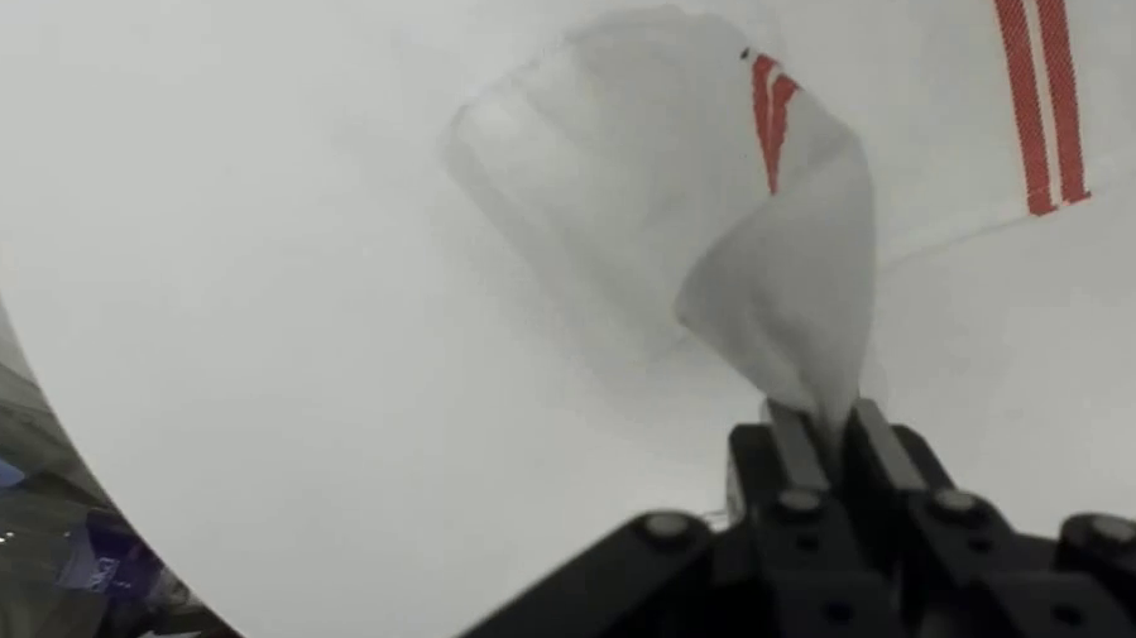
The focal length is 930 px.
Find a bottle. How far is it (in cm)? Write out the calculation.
Pixel: (42, 538)
Edge pixels: (18, 576), (36, 495)
Apparent size = sqrt((36 - 18)^2 + (576 - 495)^2) = 83 px
True size ≈ 6.5 cm
Distance = focal length * true size / apparent size = 930 * 6.5 / 83 = 72.8 cm
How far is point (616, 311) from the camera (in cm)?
45.9
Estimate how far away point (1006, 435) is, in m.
0.481
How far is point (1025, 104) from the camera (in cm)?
38.9
